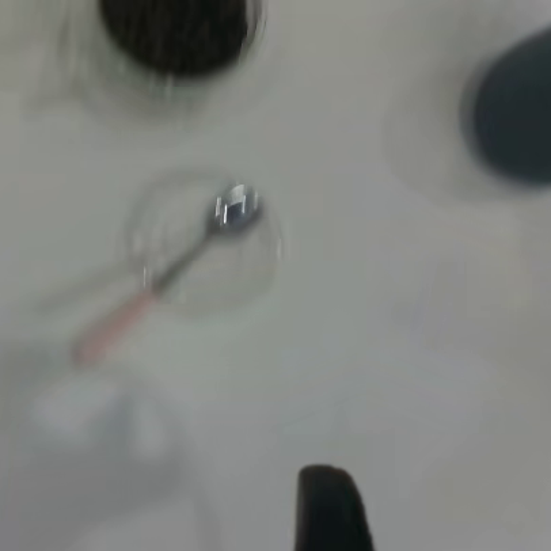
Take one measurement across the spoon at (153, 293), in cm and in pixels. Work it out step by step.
Actual size: about 14.4 cm
Endpoints: (82, 364), (256, 191)
Size in pixels = sqrt((256 - 82)^2 + (364 - 191)^2) = 245 px
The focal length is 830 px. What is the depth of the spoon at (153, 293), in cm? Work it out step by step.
Distance = focal length * actual size / size in pixels = 830 * 14.4 / 245 = 48.8 cm
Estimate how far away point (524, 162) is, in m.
0.482
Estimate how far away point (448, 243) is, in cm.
51.3
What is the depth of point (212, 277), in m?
0.485
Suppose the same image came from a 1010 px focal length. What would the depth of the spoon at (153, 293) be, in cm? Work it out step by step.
Distance = focal length * actual size / size in pixels = 1010 * 14.4 / 245 = 59.4 cm
